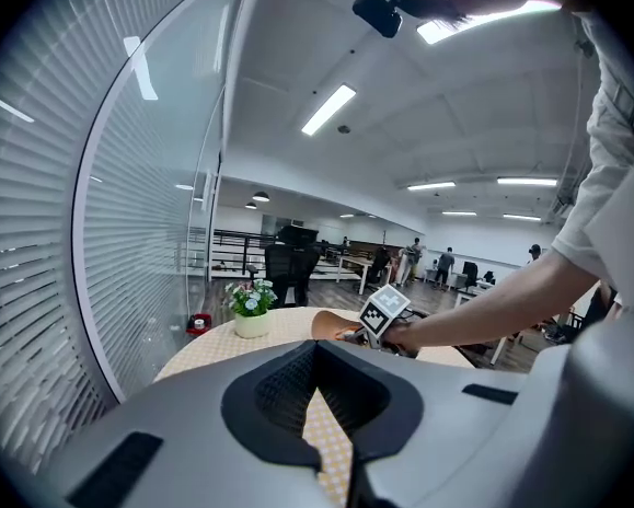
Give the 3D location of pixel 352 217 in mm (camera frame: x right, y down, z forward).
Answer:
(1148, -1210, 5317)

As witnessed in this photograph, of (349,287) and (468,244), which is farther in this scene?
(468,244)

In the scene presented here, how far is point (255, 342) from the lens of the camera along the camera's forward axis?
47.1 centimetres

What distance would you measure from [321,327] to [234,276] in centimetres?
329.9

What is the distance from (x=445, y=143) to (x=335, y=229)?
3747mm

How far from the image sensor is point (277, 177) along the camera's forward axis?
3.35 meters

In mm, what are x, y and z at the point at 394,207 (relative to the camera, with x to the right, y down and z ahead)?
(2620, -1585, 5220)

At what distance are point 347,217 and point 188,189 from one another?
4.82 metres

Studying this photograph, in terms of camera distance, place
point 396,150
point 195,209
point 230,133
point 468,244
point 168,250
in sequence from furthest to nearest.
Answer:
point 468,244 → point 396,150 → point 230,133 → point 195,209 → point 168,250

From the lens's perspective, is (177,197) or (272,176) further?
(272,176)

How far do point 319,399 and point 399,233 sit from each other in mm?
5936

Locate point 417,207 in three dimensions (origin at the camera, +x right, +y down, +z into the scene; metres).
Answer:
(3.959, -1.857, 5.862)

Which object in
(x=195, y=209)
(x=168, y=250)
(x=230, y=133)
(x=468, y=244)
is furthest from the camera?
(x=468, y=244)

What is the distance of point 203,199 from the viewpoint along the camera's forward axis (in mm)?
1511

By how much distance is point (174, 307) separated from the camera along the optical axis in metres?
0.80

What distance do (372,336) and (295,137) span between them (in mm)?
4218

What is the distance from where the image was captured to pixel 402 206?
5431 mm

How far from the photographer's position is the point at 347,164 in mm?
4149

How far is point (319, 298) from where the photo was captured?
2956 millimetres

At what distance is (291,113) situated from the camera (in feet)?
8.68

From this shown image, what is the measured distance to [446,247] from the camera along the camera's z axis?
5.10m

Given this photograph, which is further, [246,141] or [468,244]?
[468,244]

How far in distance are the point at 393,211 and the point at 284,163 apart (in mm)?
3799
